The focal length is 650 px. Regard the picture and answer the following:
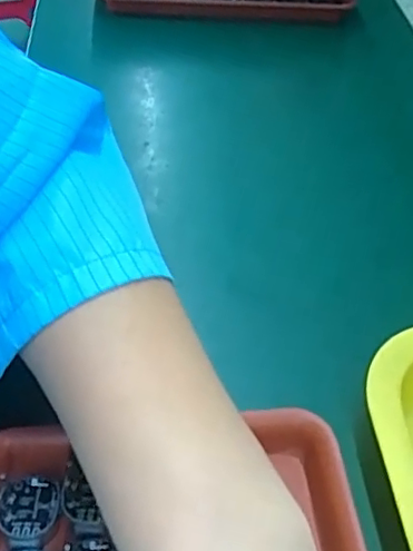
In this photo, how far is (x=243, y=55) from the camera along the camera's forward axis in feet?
2.008

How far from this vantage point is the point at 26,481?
0.281m

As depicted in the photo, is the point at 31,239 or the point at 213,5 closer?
the point at 31,239

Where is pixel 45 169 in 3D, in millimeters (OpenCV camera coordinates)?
(-56, -36, 218)

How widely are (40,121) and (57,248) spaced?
47 mm

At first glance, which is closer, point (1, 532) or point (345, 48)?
point (1, 532)

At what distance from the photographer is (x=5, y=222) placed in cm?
20.9

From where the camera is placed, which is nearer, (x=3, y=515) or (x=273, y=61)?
(x=3, y=515)

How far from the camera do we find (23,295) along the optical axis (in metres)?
0.208

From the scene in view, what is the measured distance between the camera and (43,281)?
0.207 metres

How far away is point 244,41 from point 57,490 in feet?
1.495

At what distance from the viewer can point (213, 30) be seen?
59.7cm

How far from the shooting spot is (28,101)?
22.0 cm

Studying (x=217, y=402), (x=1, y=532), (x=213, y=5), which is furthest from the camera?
(x=213, y=5)

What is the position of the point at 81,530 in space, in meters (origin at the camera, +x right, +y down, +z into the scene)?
(-0.051, 0.102, 0.269)

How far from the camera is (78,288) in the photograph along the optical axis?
0.207m

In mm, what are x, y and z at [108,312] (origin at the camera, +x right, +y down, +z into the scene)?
(-31, 11, 203)

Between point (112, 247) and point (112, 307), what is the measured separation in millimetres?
23

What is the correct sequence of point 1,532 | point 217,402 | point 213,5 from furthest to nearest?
point 213,5 → point 1,532 → point 217,402

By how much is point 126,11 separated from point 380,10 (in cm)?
23.8

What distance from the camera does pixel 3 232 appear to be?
0.694 ft

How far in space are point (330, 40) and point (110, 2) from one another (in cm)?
20.9

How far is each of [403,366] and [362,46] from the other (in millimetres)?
379
